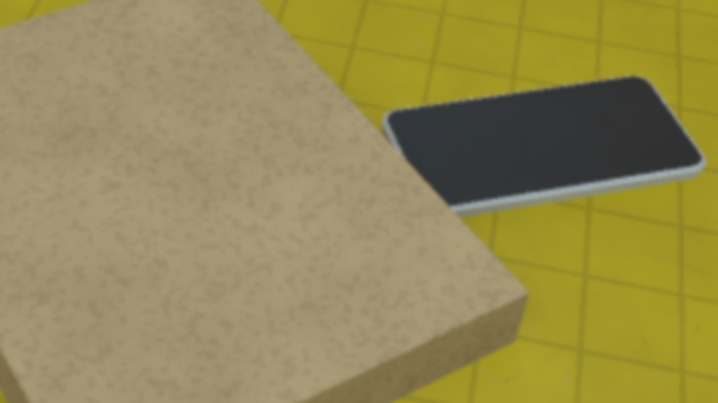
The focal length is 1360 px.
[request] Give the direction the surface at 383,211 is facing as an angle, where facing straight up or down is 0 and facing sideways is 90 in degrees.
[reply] 0 degrees.
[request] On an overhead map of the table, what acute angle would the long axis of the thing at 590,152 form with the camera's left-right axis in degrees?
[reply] 18 degrees.
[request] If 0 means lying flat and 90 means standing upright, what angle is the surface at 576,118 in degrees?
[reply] 0 degrees.
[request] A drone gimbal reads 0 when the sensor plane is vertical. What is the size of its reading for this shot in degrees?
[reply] 46 degrees.
